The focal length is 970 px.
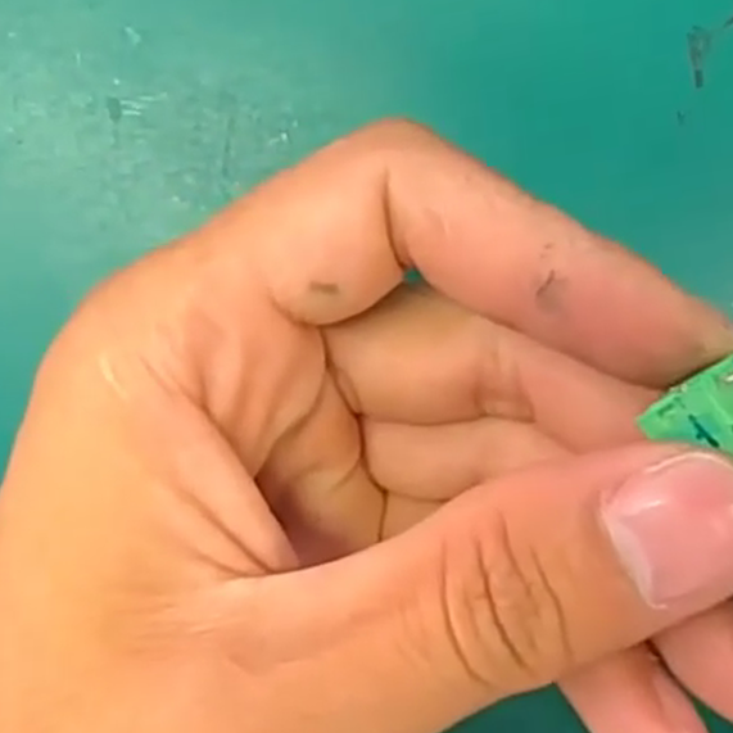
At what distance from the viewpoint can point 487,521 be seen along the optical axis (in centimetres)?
11.9

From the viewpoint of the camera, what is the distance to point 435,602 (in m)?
0.117

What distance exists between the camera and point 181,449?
0.405 feet

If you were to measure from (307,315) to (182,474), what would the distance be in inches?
1.01

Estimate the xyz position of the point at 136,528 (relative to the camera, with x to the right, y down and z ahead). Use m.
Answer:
(-0.029, 0.020, 0.122)

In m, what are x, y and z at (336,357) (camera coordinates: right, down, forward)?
(-0.004, -0.002, 0.142)

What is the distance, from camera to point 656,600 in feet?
0.380

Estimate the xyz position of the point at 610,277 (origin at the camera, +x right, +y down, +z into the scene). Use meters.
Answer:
(0.029, -0.011, 0.119)

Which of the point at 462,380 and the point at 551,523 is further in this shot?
the point at 462,380

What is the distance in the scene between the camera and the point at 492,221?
0.398ft

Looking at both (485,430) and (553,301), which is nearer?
(553,301)

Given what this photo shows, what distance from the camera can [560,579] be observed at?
0.380ft

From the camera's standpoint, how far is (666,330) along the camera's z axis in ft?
0.393

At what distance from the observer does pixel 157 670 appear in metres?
0.118

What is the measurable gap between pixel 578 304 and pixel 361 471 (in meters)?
0.049

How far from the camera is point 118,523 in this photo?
12.2 cm

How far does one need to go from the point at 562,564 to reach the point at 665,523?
0.040ft

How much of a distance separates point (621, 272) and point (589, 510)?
2.8 centimetres

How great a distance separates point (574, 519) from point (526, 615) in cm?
1.2

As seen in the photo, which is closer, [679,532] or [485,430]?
[679,532]
